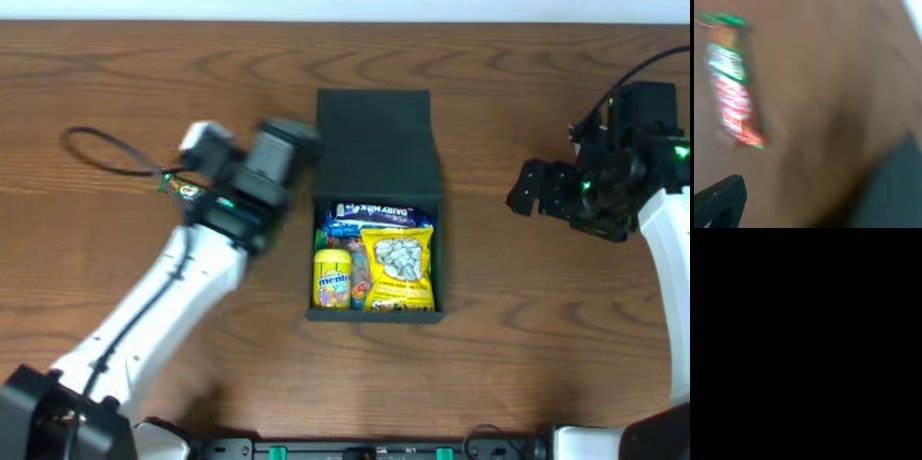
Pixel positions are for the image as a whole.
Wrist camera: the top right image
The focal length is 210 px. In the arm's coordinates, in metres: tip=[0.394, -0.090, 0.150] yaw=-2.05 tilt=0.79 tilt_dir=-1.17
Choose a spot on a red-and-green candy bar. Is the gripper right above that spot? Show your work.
Red-and-green candy bar: pixel (729, 95)
Going straight down, the gripper lands at: (758, 158)
Offset right in the picture ≈ -0.035 m
Offset up in the picture ≈ 0.064 m
Picture right, in the arm's axes = (cos(yaw), sin(yaw)) = (cos(-2.05), sin(-2.05)) = (-0.461, -0.887)
Picture up, in the arm's axes = (-sin(yaw), cos(yaw)) = (0.887, -0.461)
Move = offset right × picture right + offset up × picture up = -0.035 × (-0.461, -0.887) + 0.064 × (0.887, -0.461) = (0.073, 0.002) m
Target = tip + move = (0.394, -0.090) + (0.073, 0.002) = (0.467, -0.088) m
Length of the move = √(0.073² + 0.002²) = 0.073 m
Lined up (within 0.02 m)? 0.073 ≥ 0.02, so no
